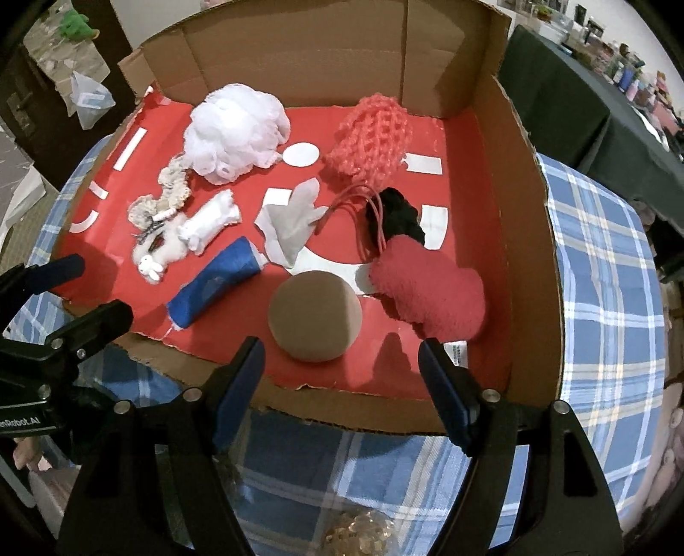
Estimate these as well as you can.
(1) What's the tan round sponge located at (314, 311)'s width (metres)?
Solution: 0.055 metres
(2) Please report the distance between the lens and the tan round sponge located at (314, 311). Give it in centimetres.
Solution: 14.7 centimetres
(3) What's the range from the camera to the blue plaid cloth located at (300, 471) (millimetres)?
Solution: 123 millimetres
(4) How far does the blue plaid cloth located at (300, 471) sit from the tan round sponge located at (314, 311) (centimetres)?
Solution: 10.0 centimetres
